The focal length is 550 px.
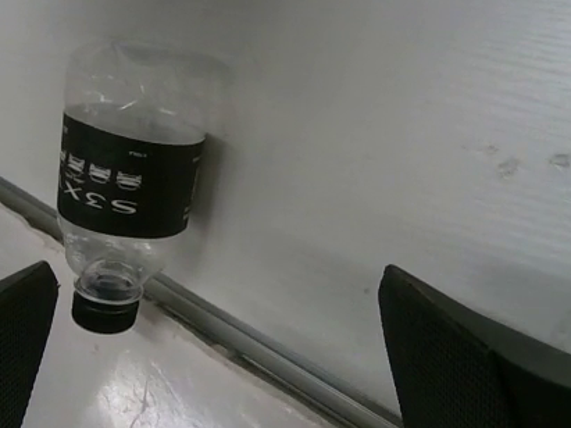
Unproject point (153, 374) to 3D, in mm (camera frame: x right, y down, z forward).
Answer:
(-70, 84, 281)

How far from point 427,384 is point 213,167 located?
0.503ft

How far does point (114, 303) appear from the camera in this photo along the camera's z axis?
0.245 metres

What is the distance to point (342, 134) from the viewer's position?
0.203 m

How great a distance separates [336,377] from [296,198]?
2.87 inches

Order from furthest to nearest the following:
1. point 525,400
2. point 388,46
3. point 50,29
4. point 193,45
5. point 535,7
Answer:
point 50,29, point 193,45, point 388,46, point 535,7, point 525,400

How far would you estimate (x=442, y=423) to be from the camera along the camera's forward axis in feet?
0.349

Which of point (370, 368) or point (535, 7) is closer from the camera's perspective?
point (535, 7)

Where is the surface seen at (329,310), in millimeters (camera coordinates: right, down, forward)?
(17, 38, 216)

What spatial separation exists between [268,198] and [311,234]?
25 millimetres

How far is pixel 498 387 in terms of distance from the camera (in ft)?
0.276

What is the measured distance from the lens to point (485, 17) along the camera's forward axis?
6.69 inches

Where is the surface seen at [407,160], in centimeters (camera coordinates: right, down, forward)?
(4.1, -1.8, 19.0)

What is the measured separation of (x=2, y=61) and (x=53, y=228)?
0.388 ft

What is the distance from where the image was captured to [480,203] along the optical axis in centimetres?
17.8

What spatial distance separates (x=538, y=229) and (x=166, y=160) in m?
0.133

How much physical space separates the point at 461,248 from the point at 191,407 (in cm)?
15.9

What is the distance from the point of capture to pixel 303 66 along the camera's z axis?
0.210 m

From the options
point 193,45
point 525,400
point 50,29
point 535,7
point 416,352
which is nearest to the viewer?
point 525,400

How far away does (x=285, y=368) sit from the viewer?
9.18 inches

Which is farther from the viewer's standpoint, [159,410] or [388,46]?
[159,410]

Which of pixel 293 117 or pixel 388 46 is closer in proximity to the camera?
pixel 388 46

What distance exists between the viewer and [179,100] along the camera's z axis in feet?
0.715
